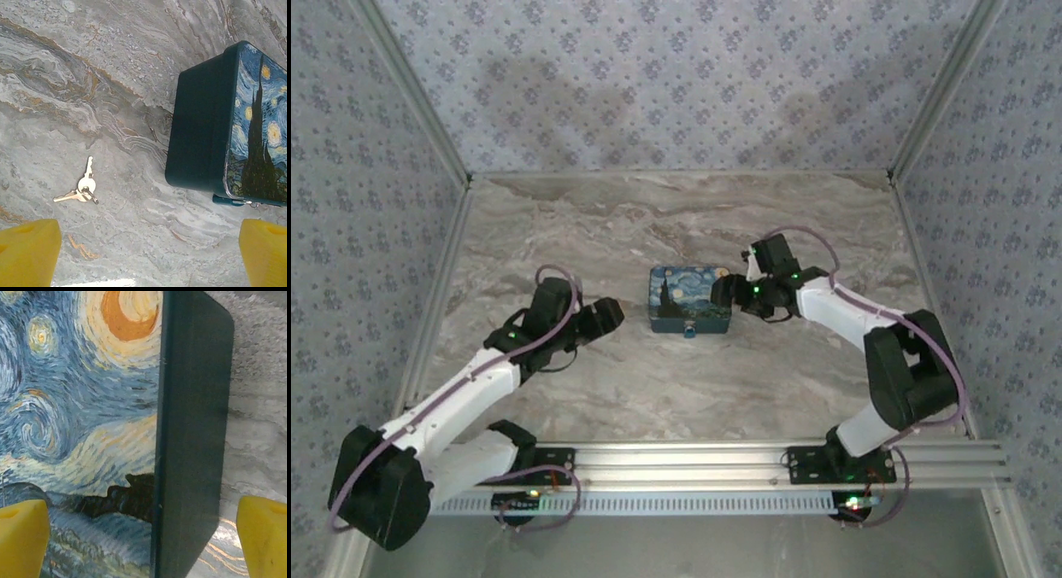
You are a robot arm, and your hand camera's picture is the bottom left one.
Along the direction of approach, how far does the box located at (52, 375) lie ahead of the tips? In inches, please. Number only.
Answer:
0.9
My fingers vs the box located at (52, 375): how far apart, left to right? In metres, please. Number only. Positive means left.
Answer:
0.031
